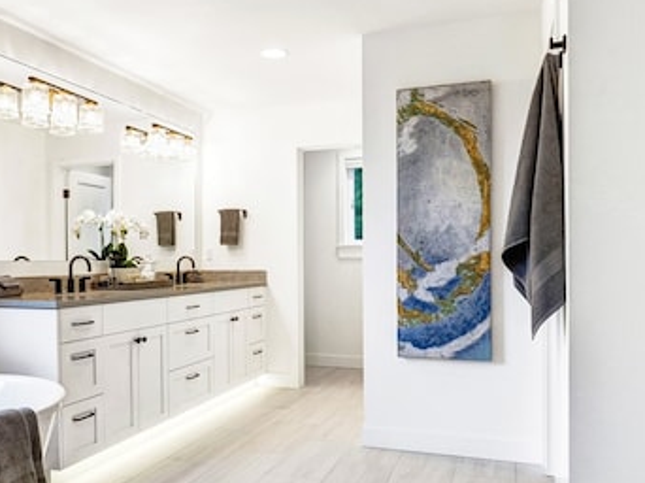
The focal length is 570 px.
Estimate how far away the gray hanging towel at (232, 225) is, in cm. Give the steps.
Endpoints: (230, 208), (230, 247)
Actual size: about 33.8 cm
Size in pixels = 247 - 208 = 39 px
Distance from the camera = focal length * actual size / size in pixels = 570 * 33.8 / 39 = 494.0 cm
